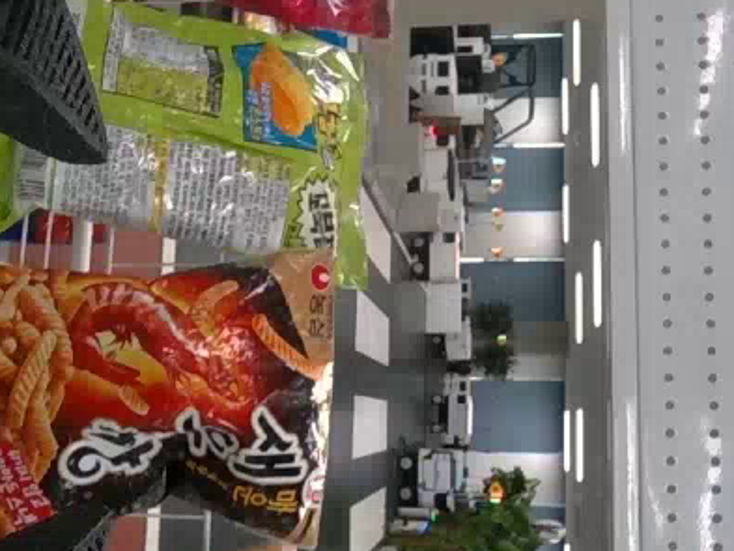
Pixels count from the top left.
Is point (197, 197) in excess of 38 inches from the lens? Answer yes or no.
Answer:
No.
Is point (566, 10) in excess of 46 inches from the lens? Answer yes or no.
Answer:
Yes.
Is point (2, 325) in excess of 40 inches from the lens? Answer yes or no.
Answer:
No.
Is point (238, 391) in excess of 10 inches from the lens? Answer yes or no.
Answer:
Yes.
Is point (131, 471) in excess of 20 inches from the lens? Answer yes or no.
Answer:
No.
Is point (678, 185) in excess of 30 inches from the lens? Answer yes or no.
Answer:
No.
